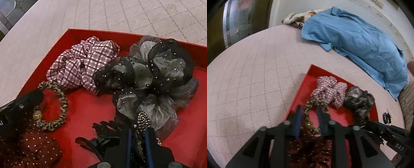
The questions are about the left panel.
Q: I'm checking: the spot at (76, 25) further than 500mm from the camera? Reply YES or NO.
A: NO
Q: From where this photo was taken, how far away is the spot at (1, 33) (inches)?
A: 31.8in
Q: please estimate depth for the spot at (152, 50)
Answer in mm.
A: 149mm
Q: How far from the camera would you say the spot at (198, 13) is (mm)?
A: 218mm
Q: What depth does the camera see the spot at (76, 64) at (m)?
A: 0.203m
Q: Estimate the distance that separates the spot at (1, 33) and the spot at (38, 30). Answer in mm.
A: 598mm
